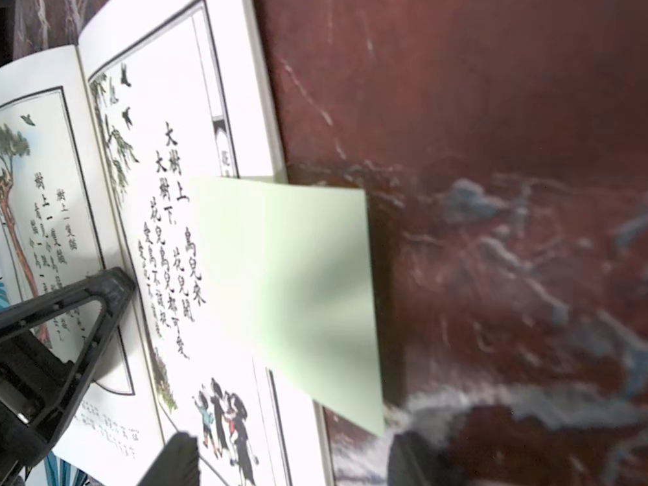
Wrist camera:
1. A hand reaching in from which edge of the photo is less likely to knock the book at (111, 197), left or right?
right
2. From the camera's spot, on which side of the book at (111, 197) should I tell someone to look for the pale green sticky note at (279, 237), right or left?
right
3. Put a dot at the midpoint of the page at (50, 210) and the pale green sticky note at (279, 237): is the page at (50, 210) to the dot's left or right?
left
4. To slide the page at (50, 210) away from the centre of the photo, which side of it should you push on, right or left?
right
